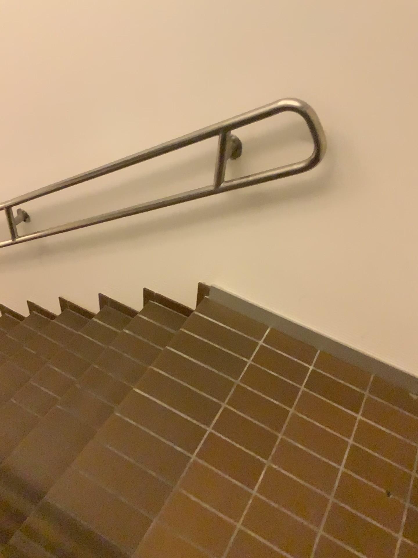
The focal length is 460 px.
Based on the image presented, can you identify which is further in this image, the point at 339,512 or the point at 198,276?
the point at 198,276

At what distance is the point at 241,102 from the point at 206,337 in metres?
0.87

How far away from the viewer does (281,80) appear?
1257 millimetres

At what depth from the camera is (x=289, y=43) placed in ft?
3.94

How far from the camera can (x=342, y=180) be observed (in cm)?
134

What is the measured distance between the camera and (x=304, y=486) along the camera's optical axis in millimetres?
1381

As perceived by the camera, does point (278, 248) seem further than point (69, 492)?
Yes

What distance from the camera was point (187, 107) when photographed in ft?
4.77

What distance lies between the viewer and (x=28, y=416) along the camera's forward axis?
6.20ft

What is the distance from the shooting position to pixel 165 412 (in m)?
1.52

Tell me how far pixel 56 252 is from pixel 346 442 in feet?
5.28

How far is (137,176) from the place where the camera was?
1.74m

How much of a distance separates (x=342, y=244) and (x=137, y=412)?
86 centimetres

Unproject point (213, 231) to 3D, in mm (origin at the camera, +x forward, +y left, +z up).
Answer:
(1712, -19, 156)

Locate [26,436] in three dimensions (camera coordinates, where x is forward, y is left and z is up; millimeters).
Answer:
(1705, 674, -602)

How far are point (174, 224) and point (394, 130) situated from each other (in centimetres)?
88

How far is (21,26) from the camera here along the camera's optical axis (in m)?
1.60

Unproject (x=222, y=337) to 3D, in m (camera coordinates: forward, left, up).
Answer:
(1.78, -0.05, -0.25)

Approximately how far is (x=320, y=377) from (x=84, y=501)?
0.89m

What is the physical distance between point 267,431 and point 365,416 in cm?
36

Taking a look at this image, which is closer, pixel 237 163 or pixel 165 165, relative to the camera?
pixel 237 163

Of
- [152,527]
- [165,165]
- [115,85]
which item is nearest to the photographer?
[152,527]

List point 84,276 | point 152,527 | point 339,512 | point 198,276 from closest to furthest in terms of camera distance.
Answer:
point 152,527 < point 339,512 < point 198,276 < point 84,276
